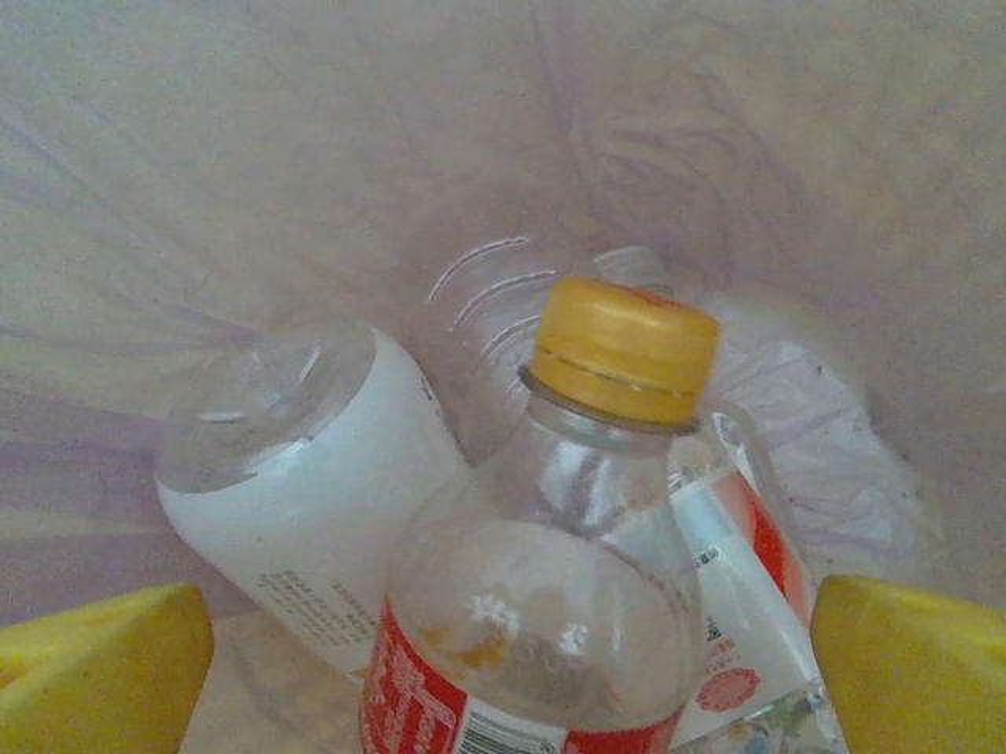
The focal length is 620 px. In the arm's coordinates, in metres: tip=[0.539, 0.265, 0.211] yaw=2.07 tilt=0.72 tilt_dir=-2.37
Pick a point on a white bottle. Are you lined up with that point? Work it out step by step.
White bottle: at (288, 464)
Where the gripper would land if it went straight down: (527, 601)
Gap right in the image ≈ -0.051 m
Gap up in the image ≈ 0.027 m
Image right, in the arm's axes = (cos(yaw), sin(yaw)) = (cos(2.07), sin(2.07)) = (-0.479, 0.878)
Image up, in the arm's axes = (-sin(yaw), cos(yaw)) = (-0.878, -0.479)
Move = gap right × image right + gap up × image up = -0.051 × (-0.479, 0.878) + 0.027 × (-0.878, -0.479) = (0.001, -0.058) m
New position = tip + move = (0.539, 0.265) + (0.001, -0.058) = (0.540, 0.207) m
Distance to move = √(0.001² + (-0.058)²) = 0.058 m
Lined up (within 0.02 m)? 0.058 ≥ 0.02, so no
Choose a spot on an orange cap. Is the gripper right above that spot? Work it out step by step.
Orange cap: at (626, 352)
Where the gripper would land if it went straight down: (527, 601)
Gap right in the image ≈ 0.020 m
Gap up in the image ≈ 0.040 m
Image right, in the arm's axes = (cos(yaw), sin(yaw)) = (cos(2.07), sin(2.07)) = (-0.479, 0.878)
Image up, in the arm's axes = (-sin(yaw), cos(yaw)) = (-0.878, -0.479)
Move = gap right × image right + gap up × image up = 0.020 × (-0.479, 0.878) + 0.040 × (-0.878, -0.479) = (-0.045, -0.002) m
New position = tip + move = (0.539, 0.265) + (-0.045, -0.002) = (0.494, 0.263) m
Distance to move = √((-0.045)² + (-0.002)²) = 0.045 m
Lined up (within 0.02 m)? 0.045 ≥ 0.02, so no
